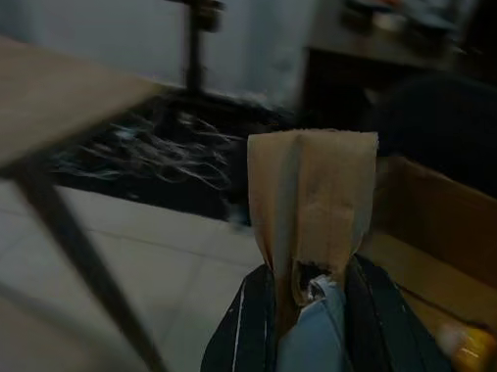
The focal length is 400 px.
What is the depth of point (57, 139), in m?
0.386
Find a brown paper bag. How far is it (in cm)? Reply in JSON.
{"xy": [312, 177], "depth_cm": 10.3}
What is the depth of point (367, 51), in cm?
86.0
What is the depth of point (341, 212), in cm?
10.2
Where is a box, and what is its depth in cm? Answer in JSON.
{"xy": [481, 260], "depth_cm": 72.4}
